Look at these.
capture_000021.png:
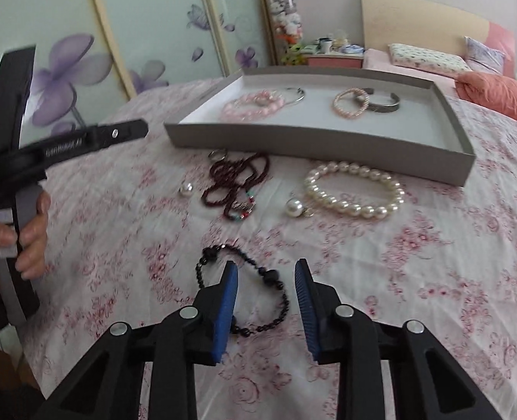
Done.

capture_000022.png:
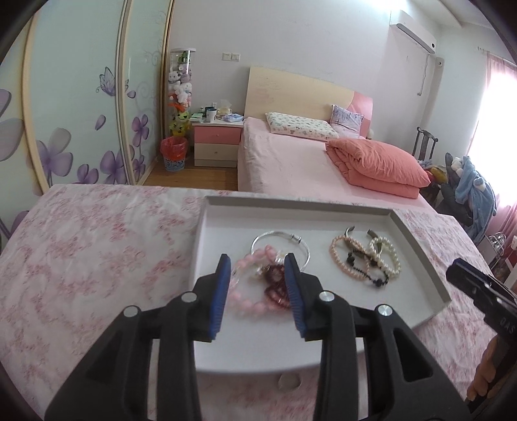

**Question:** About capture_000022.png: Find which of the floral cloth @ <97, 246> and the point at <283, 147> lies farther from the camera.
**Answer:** point at <283, 147>

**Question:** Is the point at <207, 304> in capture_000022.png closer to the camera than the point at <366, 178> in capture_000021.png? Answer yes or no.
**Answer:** Yes

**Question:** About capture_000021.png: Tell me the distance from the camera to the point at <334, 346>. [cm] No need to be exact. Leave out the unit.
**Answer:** 6

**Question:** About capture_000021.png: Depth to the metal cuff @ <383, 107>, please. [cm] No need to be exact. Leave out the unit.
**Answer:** 25

